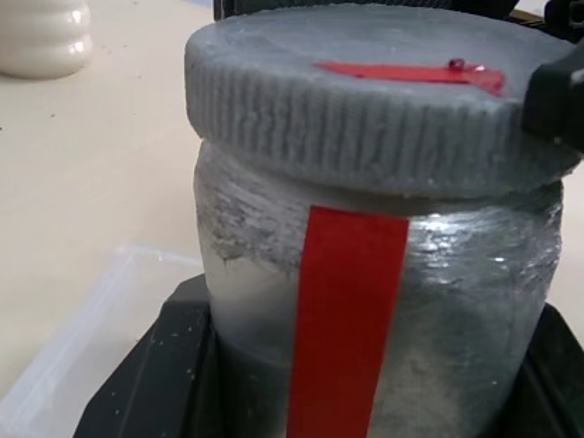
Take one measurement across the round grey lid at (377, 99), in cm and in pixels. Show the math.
Real size ≈ 3.5 cm
Edges: (187, 89), (521, 107)
Size in pixels = √((521 − 187)² + (107 − 89)²) = 334 px
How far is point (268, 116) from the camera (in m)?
0.054
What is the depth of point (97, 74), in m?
0.499
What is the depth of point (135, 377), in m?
0.065
